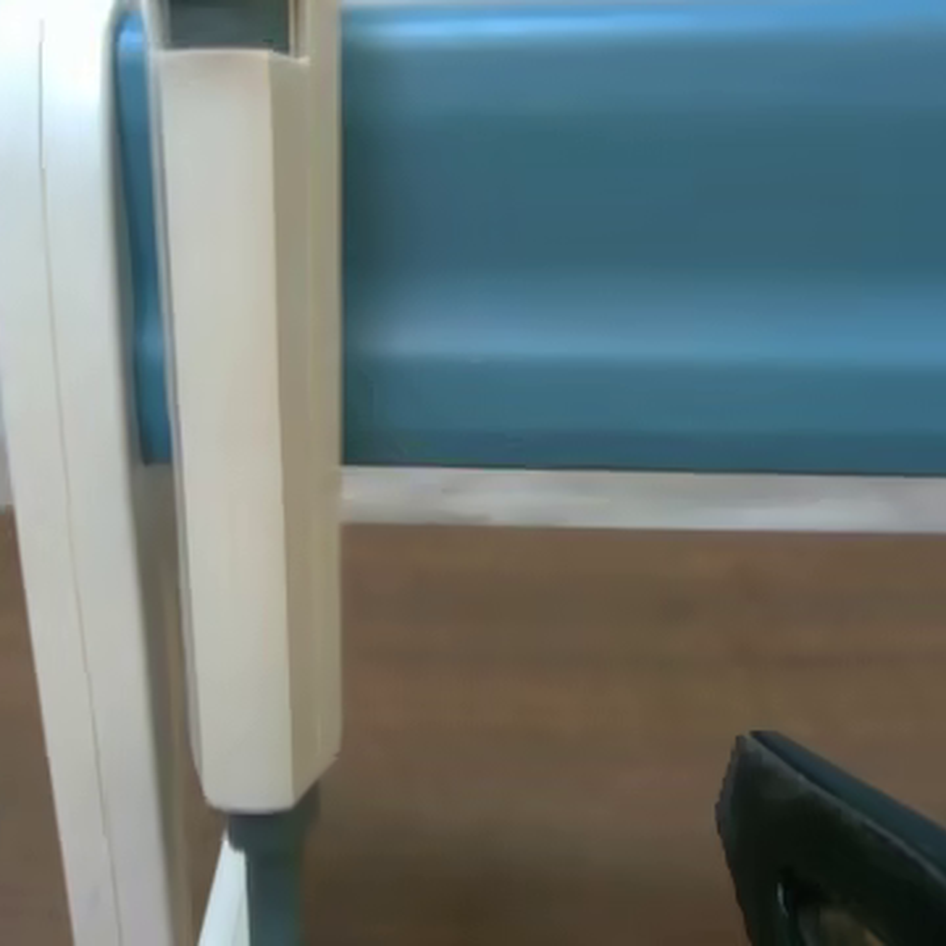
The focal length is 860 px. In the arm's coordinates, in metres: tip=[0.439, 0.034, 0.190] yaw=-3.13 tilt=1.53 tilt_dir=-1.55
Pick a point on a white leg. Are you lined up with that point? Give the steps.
White leg: pixel (64, 474)
Where the gripper would land if lowered straight down: below the image
Error right in the image ~ -0.048 m
Error up in the image ~ 0.052 m
Image right, in the arm's axes = (cos(yaw), sin(yaw)) = (cos(-3.13), sin(-3.13)) = (-1.000, -0.012)
Image up, in the arm's axes = (-sin(yaw), cos(yaw)) = (0.012, -1.000)
Move = error right * image right + error up * image up = -0.048 * (-1.000, -0.012) + 0.052 * (0.012, -1.000) = (0.049, -0.051) m
New position = tip + move = (0.439, 0.034) + (0.049, -0.051) = (0.488, -0.017) m
Distance to move = sqrt(0.049**2 + (-0.051)**2) = 0.071 m
Lined up (within 0.02 m)? 0.071 >= 0.02, so no
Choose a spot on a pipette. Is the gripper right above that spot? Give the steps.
Pipette: pixel (248, 395)
Where the gripper would land if lowered straight down: below the image
Error right in the image ~ -0.015 m
Error up in the image ~ 0.037 m
Image right, in the arm's axes = (cos(yaw), sin(yaw)) = (cos(-3.13), sin(-3.13)) = (-1.000, -0.012)
Image up, in the arm's axes = (-sin(yaw), cos(yaw)) = (0.012, -1.000)
Move = error right * image right + error up * image up = -0.015 * (-1.000, -0.012) + 0.037 * (0.012, -1.000) = (0.015, -0.037) m
New position = tip + move = (0.439, 0.034) + (0.015, -0.037) = (0.454, -0.003) m
Distance to move = sqrt(0.015**2 + (-0.037)**2) = 0.040 m
Lined up (within 0.02 m)? 0.040 >= 0.02, so no
